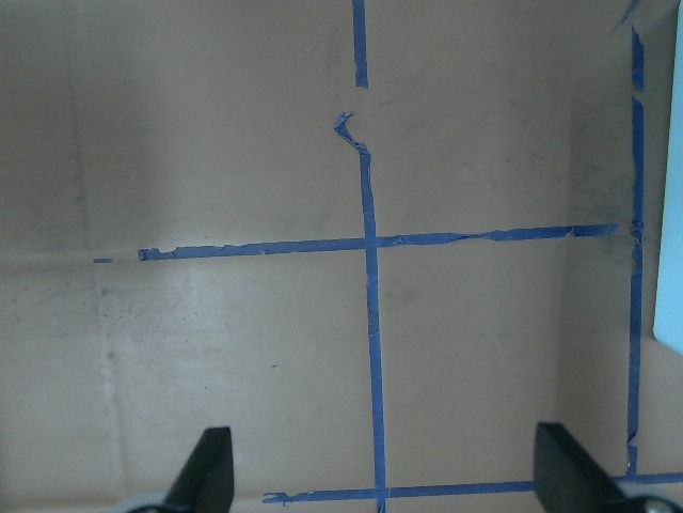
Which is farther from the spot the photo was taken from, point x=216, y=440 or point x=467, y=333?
point x=467, y=333
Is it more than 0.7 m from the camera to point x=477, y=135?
no
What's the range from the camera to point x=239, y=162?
0.438 m
